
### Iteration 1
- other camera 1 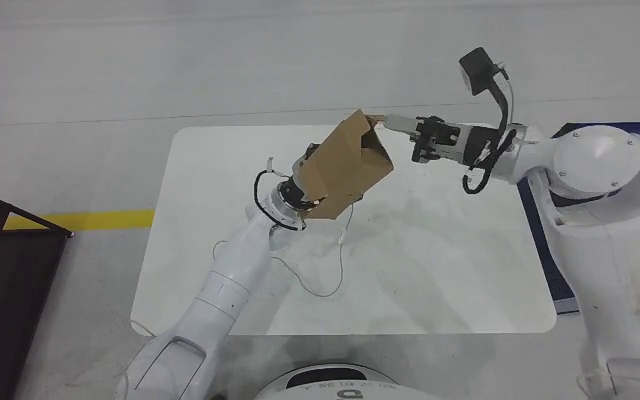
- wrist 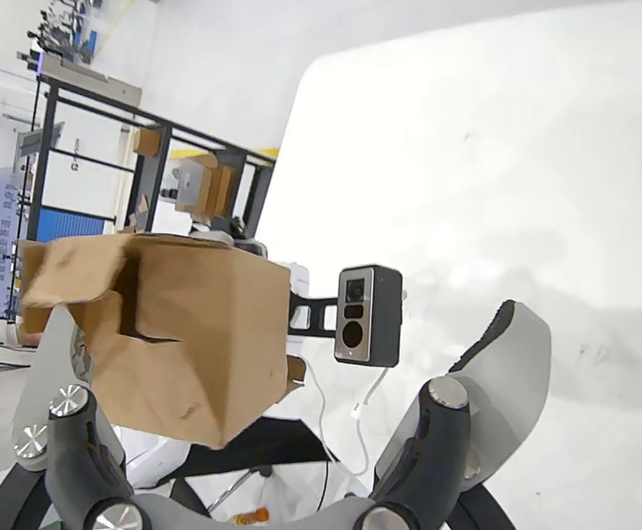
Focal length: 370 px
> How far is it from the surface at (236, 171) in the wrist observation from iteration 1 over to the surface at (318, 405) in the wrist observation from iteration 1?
roughly 1255 mm
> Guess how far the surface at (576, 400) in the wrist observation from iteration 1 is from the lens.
Roughly 344 mm from the viewpoint.

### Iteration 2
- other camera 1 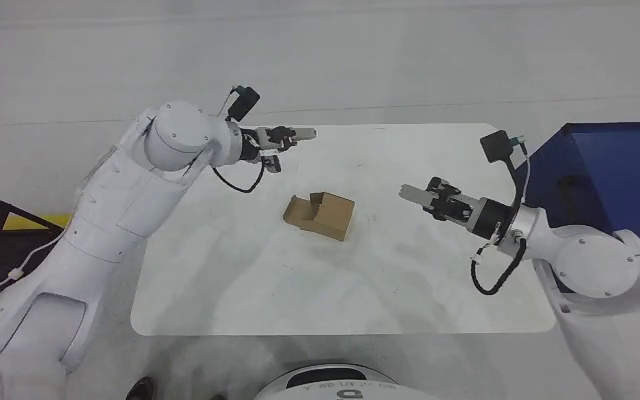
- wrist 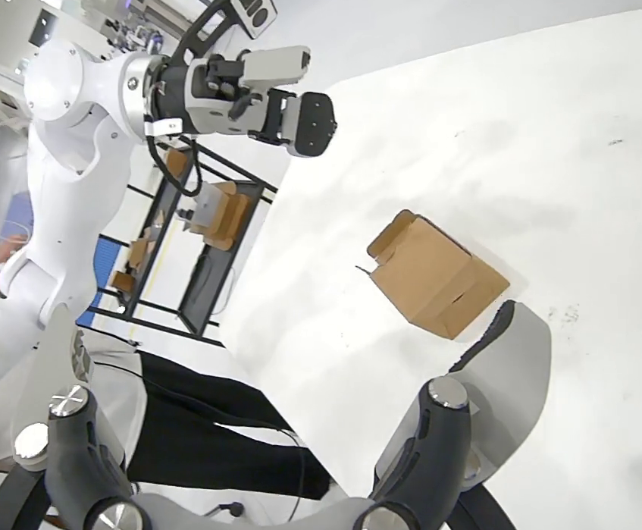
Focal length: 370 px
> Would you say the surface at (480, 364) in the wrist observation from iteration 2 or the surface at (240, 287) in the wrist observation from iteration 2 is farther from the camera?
The more distant is the surface at (240, 287) in the wrist observation from iteration 2.

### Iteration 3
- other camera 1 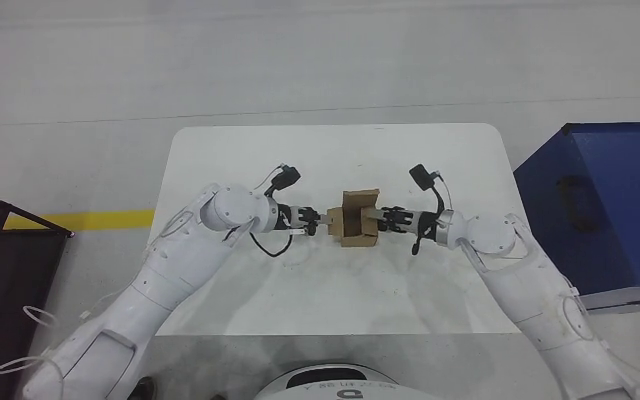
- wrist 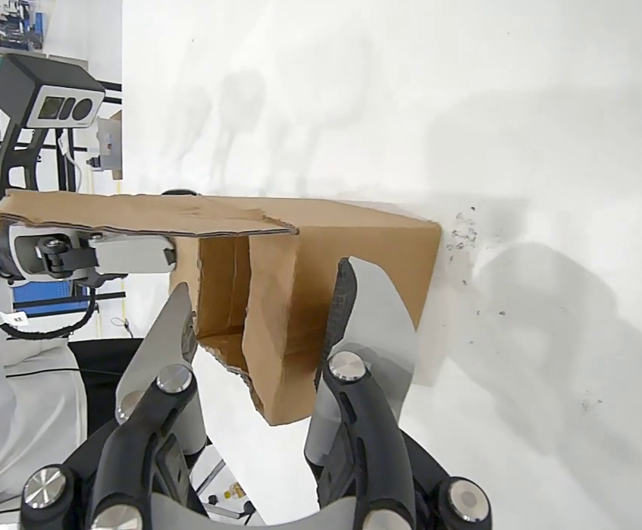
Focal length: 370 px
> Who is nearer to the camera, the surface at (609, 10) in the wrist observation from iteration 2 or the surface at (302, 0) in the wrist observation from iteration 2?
The surface at (609, 10) in the wrist observation from iteration 2, it seems.
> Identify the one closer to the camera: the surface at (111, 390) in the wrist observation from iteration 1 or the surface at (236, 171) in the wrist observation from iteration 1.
Looks like the surface at (111, 390) in the wrist observation from iteration 1.
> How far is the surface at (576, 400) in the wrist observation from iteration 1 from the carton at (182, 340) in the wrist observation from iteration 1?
roughly 364 mm
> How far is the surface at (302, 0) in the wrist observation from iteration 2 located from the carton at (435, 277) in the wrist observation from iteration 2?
Just about 3561 mm.
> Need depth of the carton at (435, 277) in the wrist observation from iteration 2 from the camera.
Roughly 361 mm.
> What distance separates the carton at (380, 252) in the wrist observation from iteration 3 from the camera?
That's 146 mm.
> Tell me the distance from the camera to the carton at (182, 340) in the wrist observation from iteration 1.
About 139 mm from the camera.
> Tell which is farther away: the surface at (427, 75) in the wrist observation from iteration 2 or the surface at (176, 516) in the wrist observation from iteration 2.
The more distant is the surface at (427, 75) in the wrist observation from iteration 2.
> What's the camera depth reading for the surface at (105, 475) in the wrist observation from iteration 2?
Somewhere near 62 mm.
